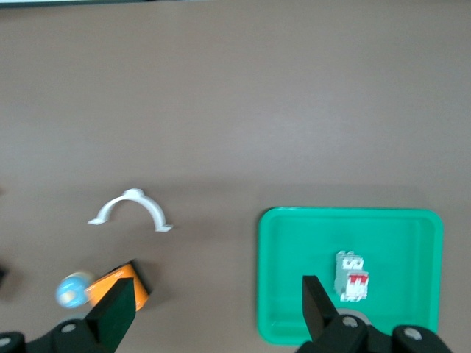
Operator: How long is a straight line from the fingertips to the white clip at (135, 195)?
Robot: Approx. 42.1 cm
